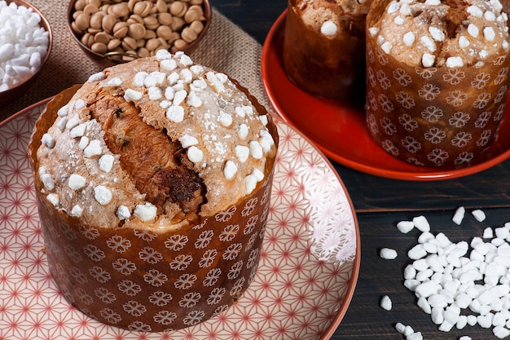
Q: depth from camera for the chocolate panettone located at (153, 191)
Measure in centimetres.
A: About 47.3 centimetres
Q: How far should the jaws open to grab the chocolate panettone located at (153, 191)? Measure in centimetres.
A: About 11.2 centimetres
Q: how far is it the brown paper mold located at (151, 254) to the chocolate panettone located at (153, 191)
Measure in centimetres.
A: About 3.1 centimetres
